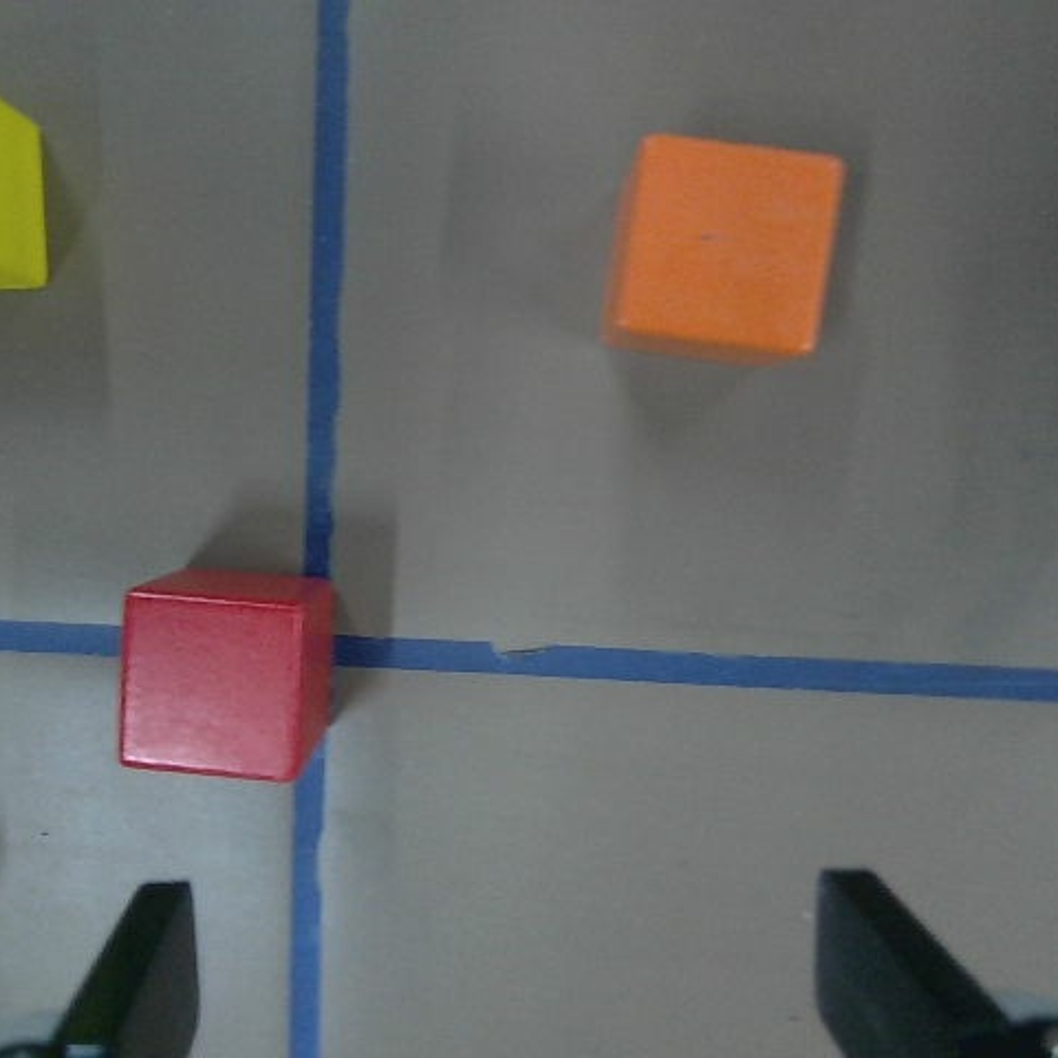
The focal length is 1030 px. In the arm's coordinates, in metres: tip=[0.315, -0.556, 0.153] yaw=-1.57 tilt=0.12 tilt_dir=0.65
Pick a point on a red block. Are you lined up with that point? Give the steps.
Red block: at (225, 651)
Going straight down, the gripper lands at: (500, 705)
Offset right in the image: about -0.071 m
Offset up in the image: about 0.025 m
Image right, in the arm's axes = (cos(yaw), sin(yaw)) = (cos(-1.57), sin(-1.57)) = (0.001, -1.000)
Image up, in the arm's axes = (-sin(yaw), cos(yaw)) = (1.000, 0.001)
Move = offset right * image right + offset up * image up = -0.071 * (0.001, -1.000) + 0.025 * (1.000, 0.001) = (0.025, 0.071) m
New position = tip + move = (0.315, -0.556) + (0.025, 0.071) = (0.340, -0.485) m
Distance to move = sqrt(0.025^2 + 0.071^2) = 0.075 m
Lined up (within 0.02 m)? 0.075 >= 0.02, so no
